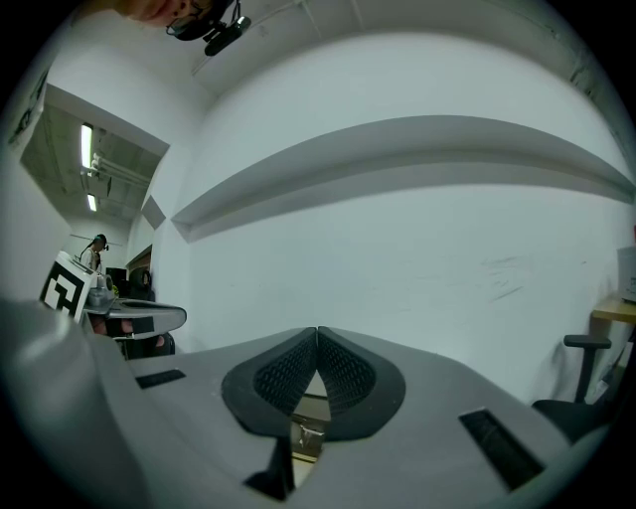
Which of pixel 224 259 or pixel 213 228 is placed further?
pixel 213 228

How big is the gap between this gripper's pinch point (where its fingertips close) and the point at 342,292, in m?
0.371

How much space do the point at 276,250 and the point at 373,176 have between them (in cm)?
44.4

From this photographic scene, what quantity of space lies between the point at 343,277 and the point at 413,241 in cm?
24.3

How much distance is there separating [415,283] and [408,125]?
18.23 inches

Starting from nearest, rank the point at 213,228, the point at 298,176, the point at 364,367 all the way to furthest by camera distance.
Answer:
the point at 364,367, the point at 298,176, the point at 213,228

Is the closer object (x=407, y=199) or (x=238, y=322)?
(x=407, y=199)

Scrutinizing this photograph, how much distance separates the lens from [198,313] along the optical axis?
75.7 cm

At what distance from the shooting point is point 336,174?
0.515 metres

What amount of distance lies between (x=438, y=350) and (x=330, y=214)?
1.835 ft

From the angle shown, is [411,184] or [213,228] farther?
[213,228]

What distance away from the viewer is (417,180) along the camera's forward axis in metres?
0.406

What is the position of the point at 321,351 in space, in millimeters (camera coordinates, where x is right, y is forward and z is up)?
(3, 99, -72)

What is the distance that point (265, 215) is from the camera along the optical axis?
24.28 inches

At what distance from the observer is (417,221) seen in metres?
0.399

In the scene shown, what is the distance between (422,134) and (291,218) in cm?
53.7

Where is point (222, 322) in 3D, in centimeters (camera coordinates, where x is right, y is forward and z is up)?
(-49.3, 65.8, -35.6)

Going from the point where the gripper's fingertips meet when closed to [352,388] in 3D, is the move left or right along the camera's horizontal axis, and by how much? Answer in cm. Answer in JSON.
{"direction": "right", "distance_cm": 2.7}

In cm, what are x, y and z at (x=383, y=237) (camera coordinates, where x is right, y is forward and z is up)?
(20.0, 43.4, 5.1)

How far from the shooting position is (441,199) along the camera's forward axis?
37.4 cm

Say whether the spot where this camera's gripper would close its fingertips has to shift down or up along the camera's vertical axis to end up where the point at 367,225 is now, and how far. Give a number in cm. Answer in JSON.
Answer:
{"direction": "up", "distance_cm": 14.4}

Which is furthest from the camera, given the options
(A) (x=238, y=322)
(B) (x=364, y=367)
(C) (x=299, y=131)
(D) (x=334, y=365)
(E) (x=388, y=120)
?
(A) (x=238, y=322)

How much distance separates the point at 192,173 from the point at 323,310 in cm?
112.0

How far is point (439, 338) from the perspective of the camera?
332 mm

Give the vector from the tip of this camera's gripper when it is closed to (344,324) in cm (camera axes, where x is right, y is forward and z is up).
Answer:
(9.2, 33.8, -17.1)

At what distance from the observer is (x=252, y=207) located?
65.4 cm

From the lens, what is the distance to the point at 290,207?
22.51 inches
